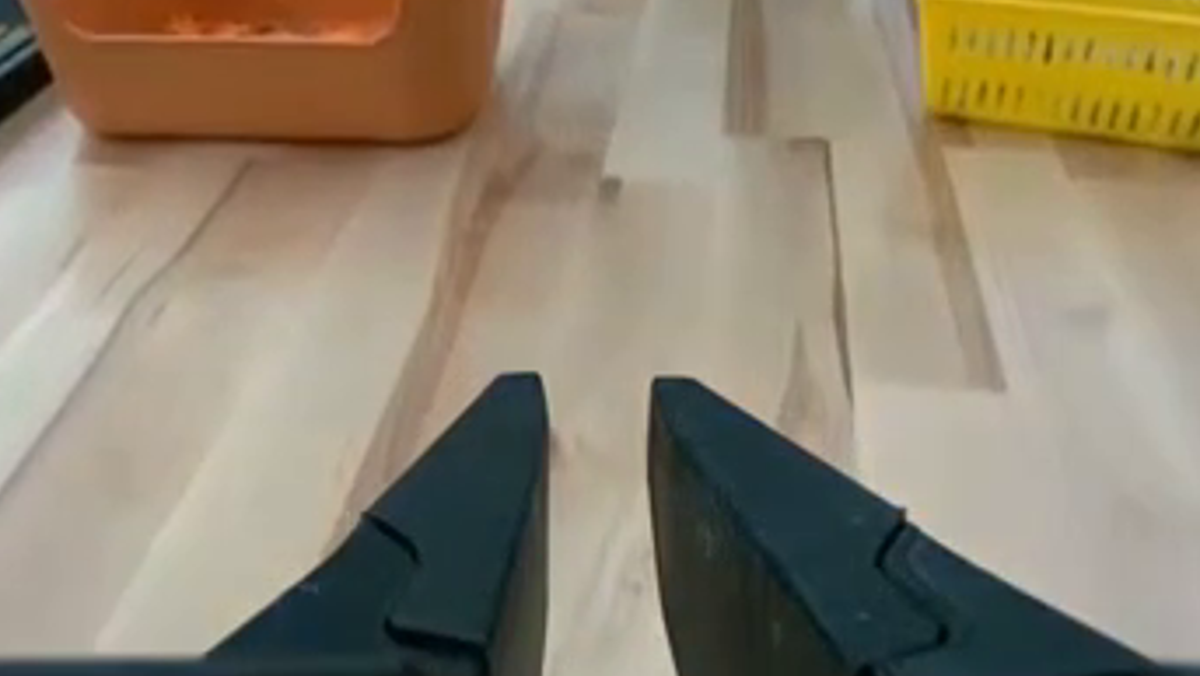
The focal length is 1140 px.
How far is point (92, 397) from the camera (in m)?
0.339
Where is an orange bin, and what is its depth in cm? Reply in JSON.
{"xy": [257, 5], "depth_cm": 56.9}
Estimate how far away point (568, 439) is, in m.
0.314
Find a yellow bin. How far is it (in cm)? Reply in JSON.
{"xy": [1135, 36], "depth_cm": 41.6}
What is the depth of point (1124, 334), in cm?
34.2
